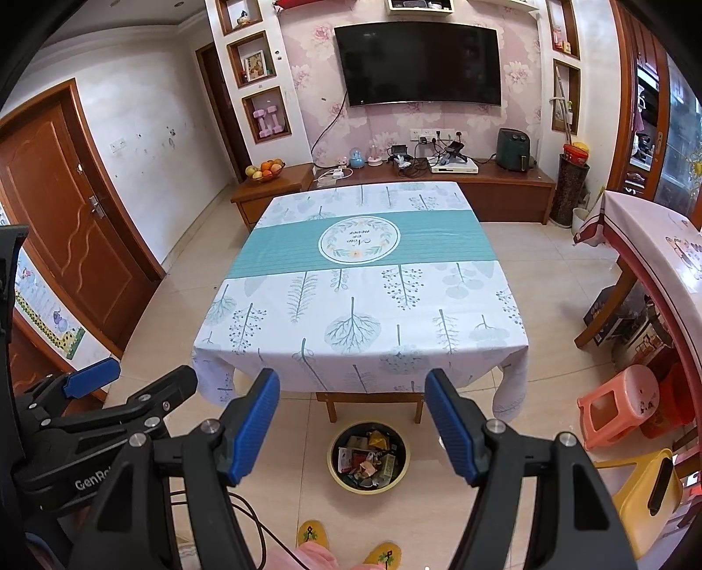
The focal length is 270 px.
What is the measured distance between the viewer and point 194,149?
7.540 ft

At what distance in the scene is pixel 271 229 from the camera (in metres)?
0.772

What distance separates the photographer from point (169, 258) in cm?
208.0

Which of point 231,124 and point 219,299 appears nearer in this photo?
point 219,299

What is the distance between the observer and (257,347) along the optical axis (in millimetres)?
485

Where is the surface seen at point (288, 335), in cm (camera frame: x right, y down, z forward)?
(-11.9, 6.3, 49.3)

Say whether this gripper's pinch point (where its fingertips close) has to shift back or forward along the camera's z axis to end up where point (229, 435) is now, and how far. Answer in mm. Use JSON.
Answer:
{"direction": "back", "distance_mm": 51}

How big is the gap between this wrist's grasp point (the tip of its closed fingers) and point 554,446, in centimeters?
9.8

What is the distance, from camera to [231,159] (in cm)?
295.3

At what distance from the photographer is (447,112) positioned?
1485 mm

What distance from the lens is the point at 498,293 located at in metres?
0.478

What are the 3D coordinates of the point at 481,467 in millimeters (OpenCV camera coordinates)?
(42, 54, 68)

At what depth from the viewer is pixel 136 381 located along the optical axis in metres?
1.270

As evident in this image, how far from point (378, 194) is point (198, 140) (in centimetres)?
286.3

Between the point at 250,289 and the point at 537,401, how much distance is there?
45.74 inches

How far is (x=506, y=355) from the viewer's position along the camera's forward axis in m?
0.417

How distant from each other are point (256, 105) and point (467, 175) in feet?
5.118

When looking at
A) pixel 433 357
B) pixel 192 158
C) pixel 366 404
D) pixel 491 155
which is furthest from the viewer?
pixel 192 158

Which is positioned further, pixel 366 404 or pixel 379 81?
pixel 379 81

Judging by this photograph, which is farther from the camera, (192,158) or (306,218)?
(192,158)

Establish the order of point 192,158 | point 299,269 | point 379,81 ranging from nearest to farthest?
point 299,269 → point 379,81 → point 192,158

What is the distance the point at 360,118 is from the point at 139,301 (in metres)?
2.344

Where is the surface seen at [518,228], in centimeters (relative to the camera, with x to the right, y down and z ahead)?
(123.0, -54.2, 164.9)

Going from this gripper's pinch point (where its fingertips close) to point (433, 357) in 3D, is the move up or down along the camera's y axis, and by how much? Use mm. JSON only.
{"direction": "down", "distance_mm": 56}

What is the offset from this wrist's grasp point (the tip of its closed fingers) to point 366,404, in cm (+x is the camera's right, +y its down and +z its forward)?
(5.7, 38.4, 91.6)

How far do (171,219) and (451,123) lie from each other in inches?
103.69

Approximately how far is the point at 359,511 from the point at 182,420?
3.161 feet
